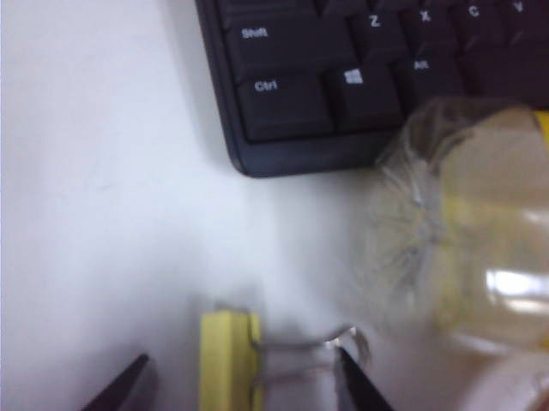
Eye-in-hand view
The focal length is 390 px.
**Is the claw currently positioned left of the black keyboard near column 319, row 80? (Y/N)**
Y

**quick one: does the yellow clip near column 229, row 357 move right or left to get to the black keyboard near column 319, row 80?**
right

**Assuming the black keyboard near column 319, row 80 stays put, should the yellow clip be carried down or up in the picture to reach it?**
up

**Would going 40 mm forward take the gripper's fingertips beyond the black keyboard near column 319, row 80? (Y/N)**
N

